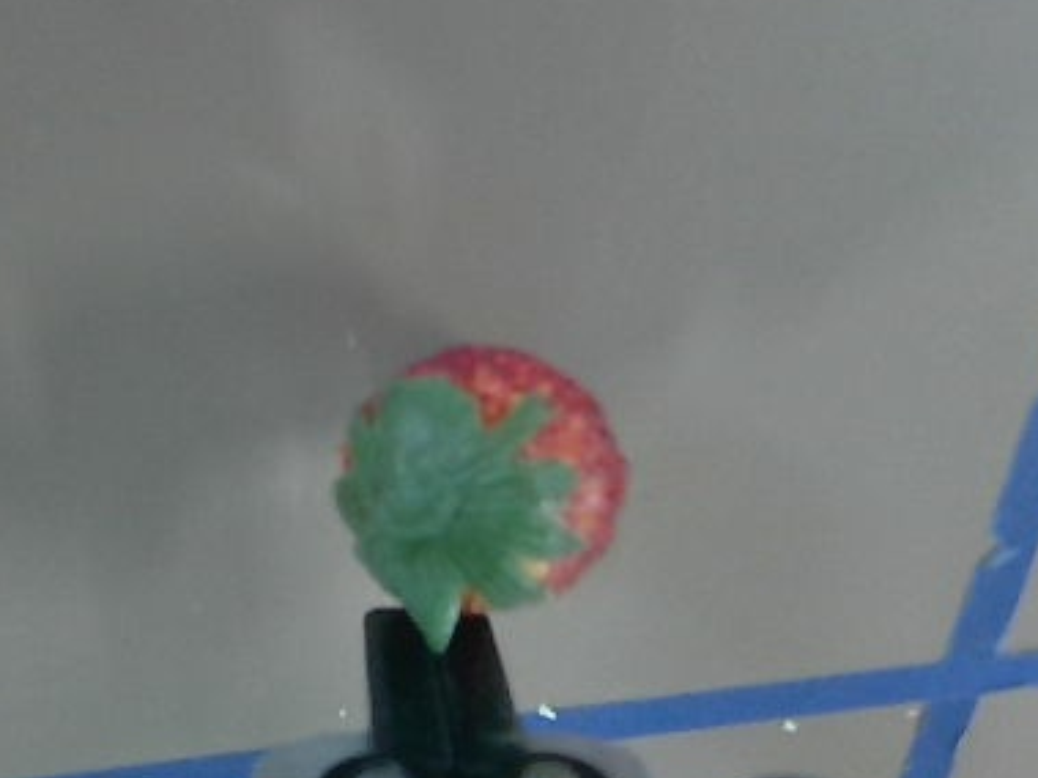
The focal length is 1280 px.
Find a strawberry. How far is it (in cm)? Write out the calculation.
Location: (486, 469)
Opposite edges: (357, 542), (605, 419)
Span in the image = √((605 - 357)² + (542 - 419)²) = 277 px
Physical span ≈ 3.2 cm
Depth = focal length · physical span / span in the image = 1280 · 3.2 / 277 = 14.8 cm
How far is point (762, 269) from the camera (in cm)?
16.2
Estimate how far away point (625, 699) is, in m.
0.21
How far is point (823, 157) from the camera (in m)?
0.15
